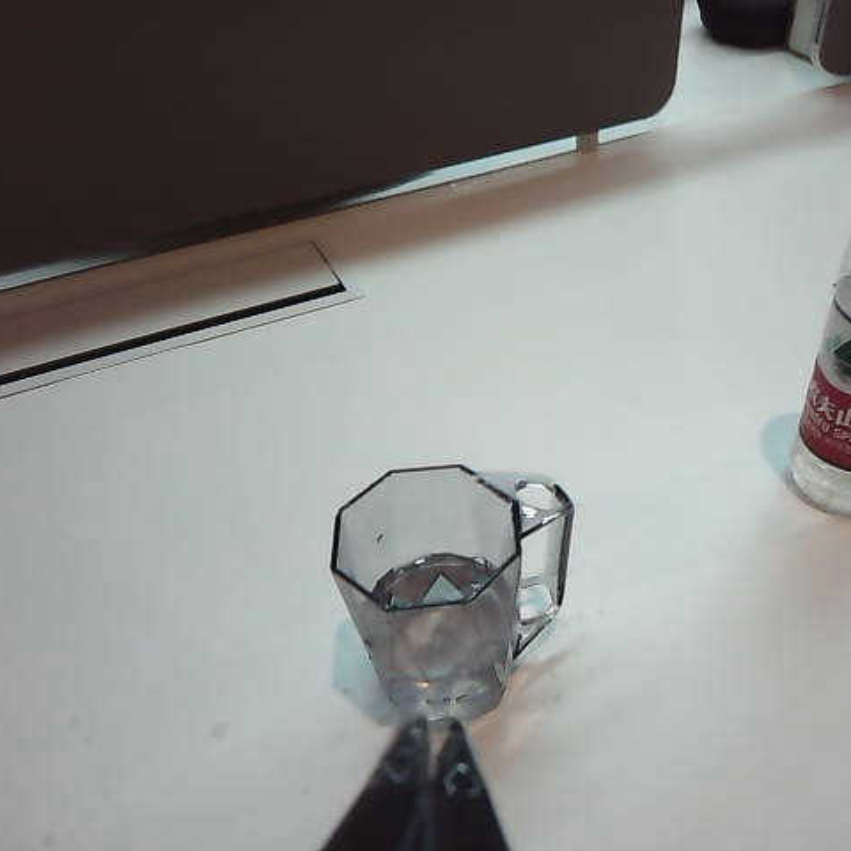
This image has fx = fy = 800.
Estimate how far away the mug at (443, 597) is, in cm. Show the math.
True size: about 11.6 cm
Edges: (429, 716), (460, 465)
Apparent size = sqrt((460 - 429)^2 + (716 - 465)^2) = 253 px
Distance from the camera = focal length * true size / apparent size = 800 * 11.6 / 253 = 36.7 cm
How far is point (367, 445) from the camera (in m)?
0.525
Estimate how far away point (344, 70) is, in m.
0.677
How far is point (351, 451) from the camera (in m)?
0.521
